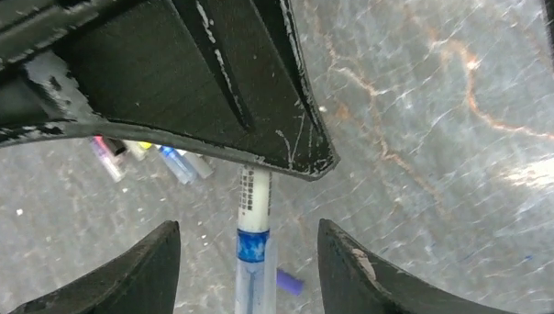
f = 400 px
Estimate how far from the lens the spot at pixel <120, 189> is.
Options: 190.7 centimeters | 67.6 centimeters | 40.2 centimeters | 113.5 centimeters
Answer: 40.2 centimeters
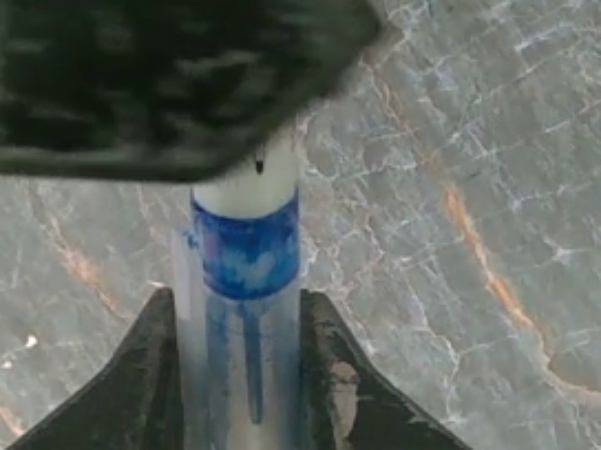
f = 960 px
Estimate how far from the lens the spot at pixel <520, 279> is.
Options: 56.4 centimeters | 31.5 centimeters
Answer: 31.5 centimeters
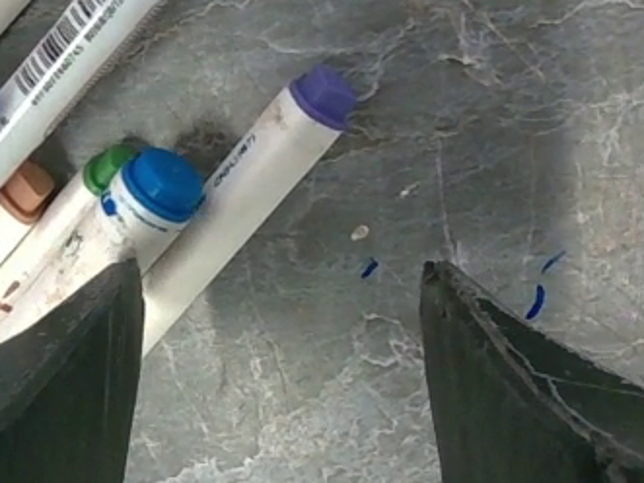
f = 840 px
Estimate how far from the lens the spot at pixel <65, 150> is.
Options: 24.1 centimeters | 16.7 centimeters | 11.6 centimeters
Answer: 16.7 centimeters
